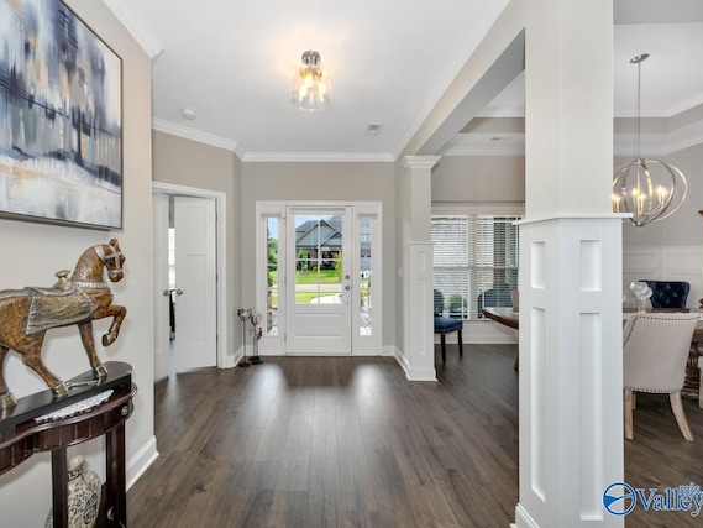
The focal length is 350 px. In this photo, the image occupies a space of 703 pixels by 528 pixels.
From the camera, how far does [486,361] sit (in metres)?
4.46

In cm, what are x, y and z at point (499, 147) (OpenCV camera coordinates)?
(207, -163, 499)

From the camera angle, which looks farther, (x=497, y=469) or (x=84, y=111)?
(x=497, y=469)

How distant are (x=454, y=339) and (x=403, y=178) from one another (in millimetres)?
2613

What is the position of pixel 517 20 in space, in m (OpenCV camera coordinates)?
(0.77, -1.14, 1.67)

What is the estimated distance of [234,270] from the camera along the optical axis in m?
4.18

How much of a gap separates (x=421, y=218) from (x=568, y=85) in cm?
244

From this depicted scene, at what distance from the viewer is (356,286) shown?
463 centimetres

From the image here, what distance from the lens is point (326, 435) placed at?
2500 mm

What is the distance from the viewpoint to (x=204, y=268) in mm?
4004

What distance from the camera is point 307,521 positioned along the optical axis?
66.4 inches

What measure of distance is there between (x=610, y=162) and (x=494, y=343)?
441 cm

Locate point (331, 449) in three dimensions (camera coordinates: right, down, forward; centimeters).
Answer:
(-14, 124, 232)

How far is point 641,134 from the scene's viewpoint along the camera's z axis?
14.7 ft

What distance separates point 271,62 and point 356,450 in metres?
2.72

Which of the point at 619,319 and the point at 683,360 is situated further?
the point at 683,360

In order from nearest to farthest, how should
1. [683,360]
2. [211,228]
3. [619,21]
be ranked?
1. [619,21]
2. [683,360]
3. [211,228]

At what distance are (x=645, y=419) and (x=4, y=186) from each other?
4.16 metres

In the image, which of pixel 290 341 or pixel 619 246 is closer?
pixel 619 246

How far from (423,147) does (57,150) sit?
2818 millimetres

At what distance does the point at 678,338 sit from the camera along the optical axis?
95.6 inches

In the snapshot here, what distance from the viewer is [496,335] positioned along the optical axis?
5334mm

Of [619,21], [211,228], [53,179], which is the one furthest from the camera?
[211,228]
